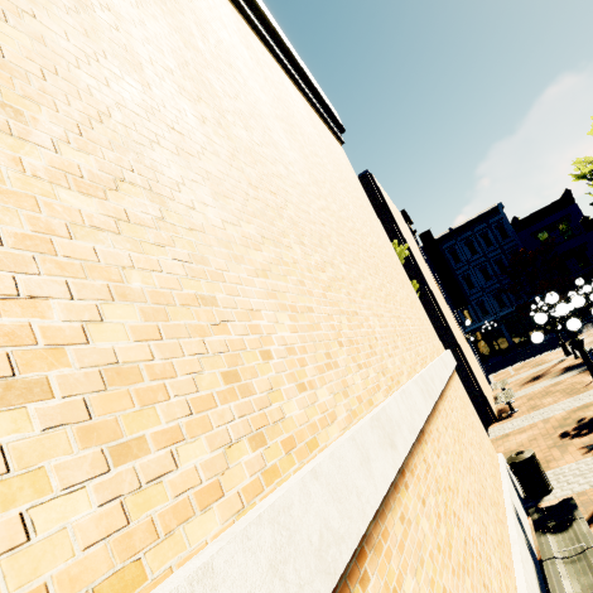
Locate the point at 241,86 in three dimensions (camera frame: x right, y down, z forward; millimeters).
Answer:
(-528, -2119, 4369)

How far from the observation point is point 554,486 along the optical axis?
7.74 m

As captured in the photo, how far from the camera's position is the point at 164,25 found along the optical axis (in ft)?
10.5

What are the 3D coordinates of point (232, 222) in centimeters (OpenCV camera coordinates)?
(-36, -43, 250)

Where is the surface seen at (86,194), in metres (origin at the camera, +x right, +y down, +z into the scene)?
(-0.73, -0.35, 1.55)

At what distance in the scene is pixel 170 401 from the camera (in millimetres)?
1360

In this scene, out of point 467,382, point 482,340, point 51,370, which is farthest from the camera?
point 482,340

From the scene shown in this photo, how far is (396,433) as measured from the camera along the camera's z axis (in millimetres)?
2851

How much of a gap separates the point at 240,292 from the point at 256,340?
0.91 feet

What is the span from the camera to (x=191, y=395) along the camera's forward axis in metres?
1.45

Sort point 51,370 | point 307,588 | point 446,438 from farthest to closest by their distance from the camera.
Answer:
point 446,438
point 307,588
point 51,370

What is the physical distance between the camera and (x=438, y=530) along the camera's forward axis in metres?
2.90

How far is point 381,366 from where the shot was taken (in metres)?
3.78

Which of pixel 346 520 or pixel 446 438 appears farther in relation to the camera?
pixel 446 438

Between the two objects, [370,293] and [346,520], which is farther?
[370,293]

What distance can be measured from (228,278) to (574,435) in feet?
38.2

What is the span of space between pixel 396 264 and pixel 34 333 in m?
8.48

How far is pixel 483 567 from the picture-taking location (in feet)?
11.3

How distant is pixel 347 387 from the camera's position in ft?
9.05

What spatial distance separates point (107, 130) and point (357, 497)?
2002 millimetres

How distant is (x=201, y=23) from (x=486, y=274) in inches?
1585

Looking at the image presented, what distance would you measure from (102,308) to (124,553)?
0.70m

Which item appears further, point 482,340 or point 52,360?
point 482,340
